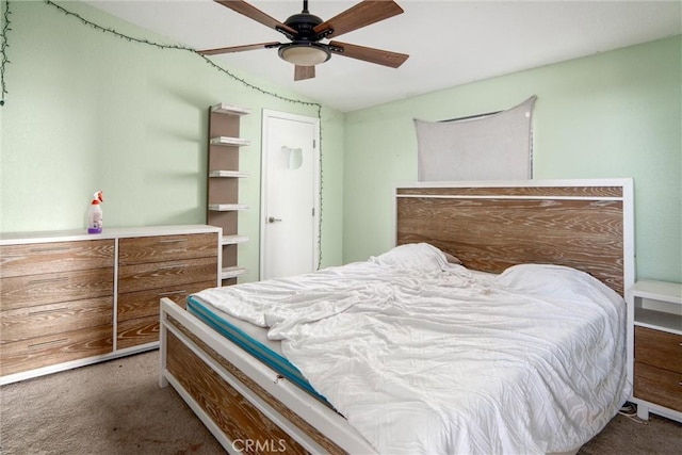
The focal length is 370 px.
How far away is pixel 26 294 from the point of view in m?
2.34

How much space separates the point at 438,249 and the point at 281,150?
2018 mm

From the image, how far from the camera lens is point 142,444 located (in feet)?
5.91

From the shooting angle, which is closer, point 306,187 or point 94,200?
point 94,200

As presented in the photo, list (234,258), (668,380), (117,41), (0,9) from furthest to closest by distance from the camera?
(234,258), (117,41), (0,9), (668,380)

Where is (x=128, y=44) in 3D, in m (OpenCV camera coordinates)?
(-1.76, -1.52, 3.08)

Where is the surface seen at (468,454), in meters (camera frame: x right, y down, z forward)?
(0.35, 0.62, 1.02)

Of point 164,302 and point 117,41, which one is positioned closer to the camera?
point 164,302

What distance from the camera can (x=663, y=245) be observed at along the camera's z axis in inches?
91.7

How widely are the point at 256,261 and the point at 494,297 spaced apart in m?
2.54

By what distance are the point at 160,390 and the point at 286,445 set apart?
1397 mm

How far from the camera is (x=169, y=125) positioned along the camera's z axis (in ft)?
10.9

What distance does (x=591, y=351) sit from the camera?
1.83 metres

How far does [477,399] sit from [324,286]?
1445 mm

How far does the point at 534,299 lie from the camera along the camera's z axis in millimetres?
2117

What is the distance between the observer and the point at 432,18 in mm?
2465

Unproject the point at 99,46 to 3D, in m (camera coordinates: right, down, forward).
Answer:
(-1.91, -1.44, 2.95)

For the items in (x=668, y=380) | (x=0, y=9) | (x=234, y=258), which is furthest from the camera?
(x=234, y=258)

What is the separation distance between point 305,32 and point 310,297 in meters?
1.39

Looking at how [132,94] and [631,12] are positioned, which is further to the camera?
[132,94]

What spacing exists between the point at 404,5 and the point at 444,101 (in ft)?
4.26

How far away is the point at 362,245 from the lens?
4410mm

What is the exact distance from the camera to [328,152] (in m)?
4.54
